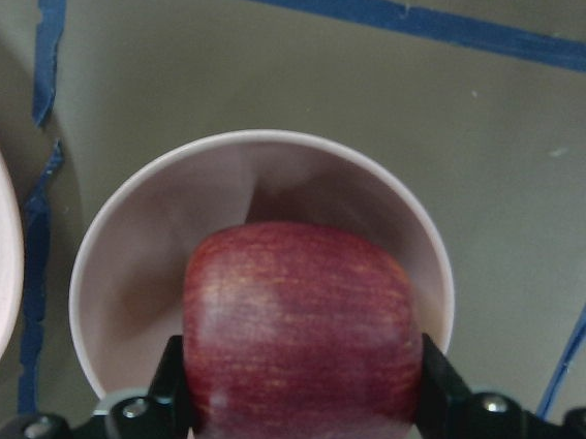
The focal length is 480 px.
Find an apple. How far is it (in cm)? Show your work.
Location: (304, 352)
Endpoints: (184, 347), (421, 347)
Size in the image = 421 - 184 = 237 px
Real size ≈ 6.6 cm
Depth = focal length × real size / size in the image = 480 × 6.6 / 237 = 13.4 cm
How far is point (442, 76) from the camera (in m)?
0.180
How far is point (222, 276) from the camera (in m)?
0.134
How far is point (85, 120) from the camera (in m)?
0.184
